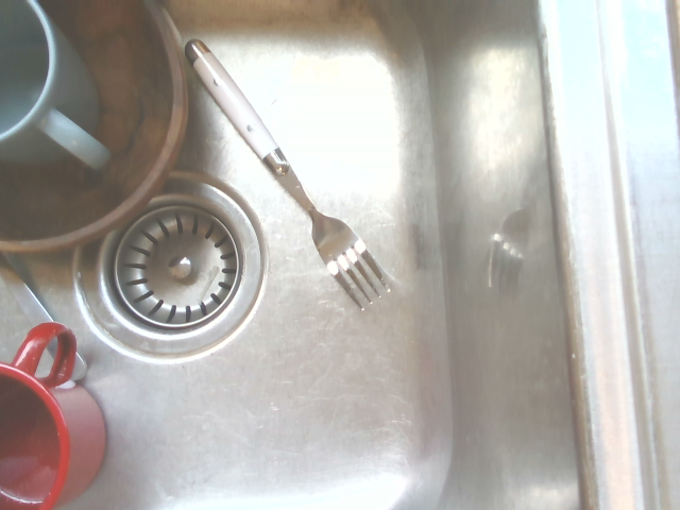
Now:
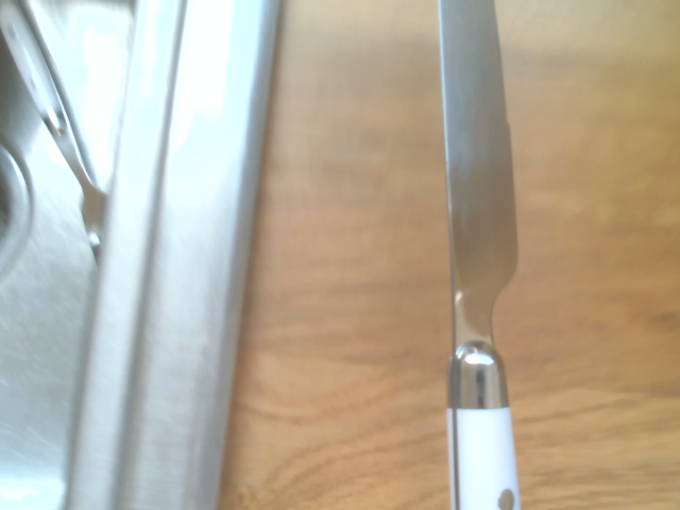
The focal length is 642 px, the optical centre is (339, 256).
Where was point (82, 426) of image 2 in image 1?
[604, 468]
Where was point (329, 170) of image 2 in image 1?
out of view
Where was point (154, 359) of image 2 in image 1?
[660, 400]
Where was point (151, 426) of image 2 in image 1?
[671, 459]
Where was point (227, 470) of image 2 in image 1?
out of view
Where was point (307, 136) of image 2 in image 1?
out of view
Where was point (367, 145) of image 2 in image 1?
out of view
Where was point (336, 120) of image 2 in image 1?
out of view
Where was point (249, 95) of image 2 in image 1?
out of view
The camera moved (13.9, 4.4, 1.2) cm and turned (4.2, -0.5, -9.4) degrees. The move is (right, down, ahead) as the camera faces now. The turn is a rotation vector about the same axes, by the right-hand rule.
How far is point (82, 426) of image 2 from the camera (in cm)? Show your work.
Same point in image 1: (604, 468)
Lens distortion: small
Without the rotation = (604, 468) rotated by (-4.2, 0.5, 9.4) degrees = (575, 565)
Parallax in x = 575 − 82 = 493 px
Pixels from centre = 575 − 339 = 236 px
Depth = (focal length × move right − pixels from centre × move ahead) ÷ parallax = (642 × 13.9 − 236 × 1.2) ÷ 493 = (8923.8 − 283.2) ÷ 493 = 8640.6 ÷ 493 = 17.5 cm
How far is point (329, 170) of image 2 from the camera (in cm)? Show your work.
Same point in image 1: out of view, so can't triangulate
Estimated depth ≈ 19.3 cm
